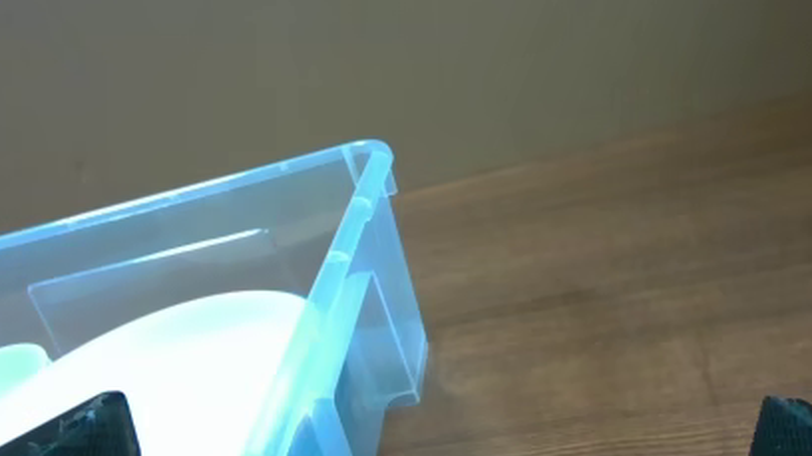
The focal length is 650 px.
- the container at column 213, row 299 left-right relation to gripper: Left.
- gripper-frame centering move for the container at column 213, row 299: Left by 15.5 centimetres and down by 15.7 centimetres.
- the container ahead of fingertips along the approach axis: 26.1 centimetres.
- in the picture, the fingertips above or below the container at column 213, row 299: Below.
